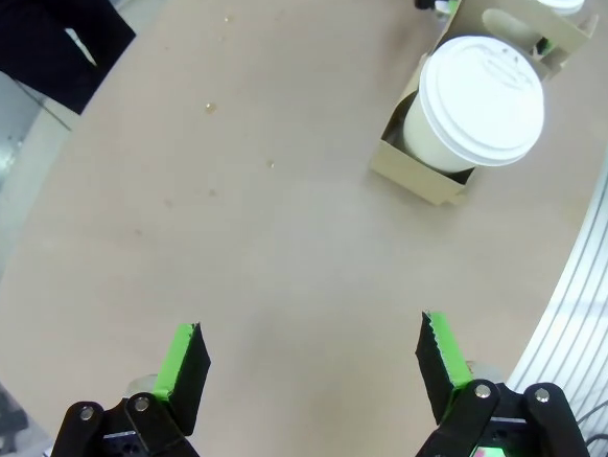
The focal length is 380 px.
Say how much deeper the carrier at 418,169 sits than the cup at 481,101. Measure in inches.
about 3.9 inches

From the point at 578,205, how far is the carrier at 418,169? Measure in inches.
about 9.6 inches

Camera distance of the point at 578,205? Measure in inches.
about 14.8 inches

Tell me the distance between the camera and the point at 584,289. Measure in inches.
about 19.2 inches

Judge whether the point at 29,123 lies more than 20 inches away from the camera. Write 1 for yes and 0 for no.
1

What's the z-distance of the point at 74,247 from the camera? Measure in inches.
about 15.9 inches

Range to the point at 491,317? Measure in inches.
about 14.6 inches

